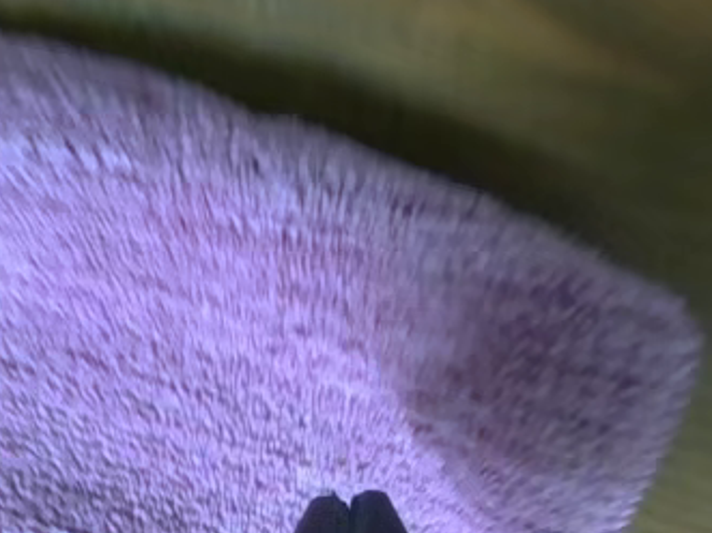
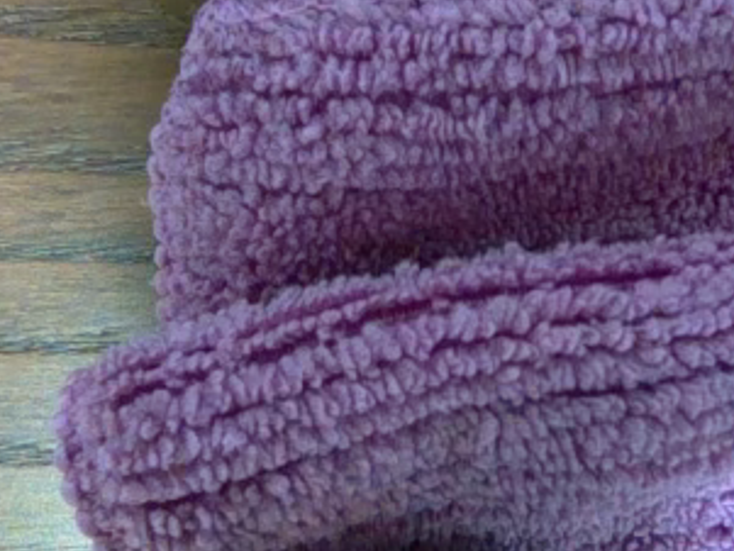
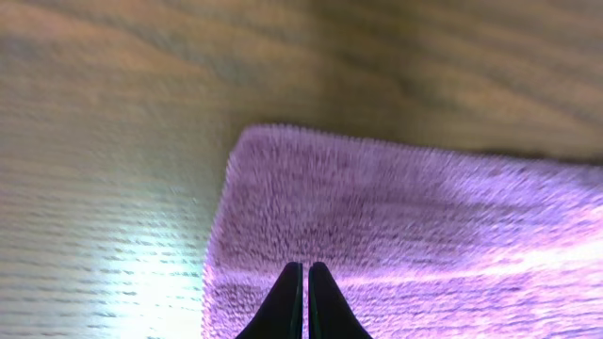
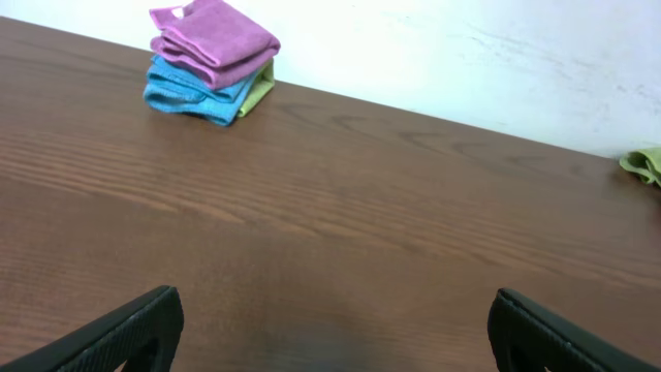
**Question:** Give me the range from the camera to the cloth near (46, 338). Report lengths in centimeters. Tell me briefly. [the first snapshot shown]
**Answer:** It's about 12.1 centimetres away.

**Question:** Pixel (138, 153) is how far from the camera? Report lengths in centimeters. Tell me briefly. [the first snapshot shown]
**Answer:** 11.2 centimetres or so.

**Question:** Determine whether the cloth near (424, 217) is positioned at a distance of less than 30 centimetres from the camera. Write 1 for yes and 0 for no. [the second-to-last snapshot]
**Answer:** 1

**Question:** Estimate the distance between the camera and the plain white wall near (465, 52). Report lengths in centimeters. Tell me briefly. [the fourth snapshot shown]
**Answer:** 57.5 centimetres from the camera.

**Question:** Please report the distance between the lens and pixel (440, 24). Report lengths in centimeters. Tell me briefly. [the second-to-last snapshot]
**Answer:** 13.7 centimetres.

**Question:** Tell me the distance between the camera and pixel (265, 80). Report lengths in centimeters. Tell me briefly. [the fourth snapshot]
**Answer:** Depth: 54.5 centimetres.

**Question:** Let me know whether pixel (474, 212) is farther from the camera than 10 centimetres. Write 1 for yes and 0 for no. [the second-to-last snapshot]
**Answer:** 1

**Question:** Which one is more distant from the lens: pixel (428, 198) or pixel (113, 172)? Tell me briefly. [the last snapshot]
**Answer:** My answer is pixel (428, 198).

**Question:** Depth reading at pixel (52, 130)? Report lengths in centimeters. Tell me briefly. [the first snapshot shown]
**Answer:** It's 11.4 centimetres away.

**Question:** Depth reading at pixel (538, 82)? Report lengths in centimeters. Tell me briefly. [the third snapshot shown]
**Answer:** Roughly 14.5 centimetres.

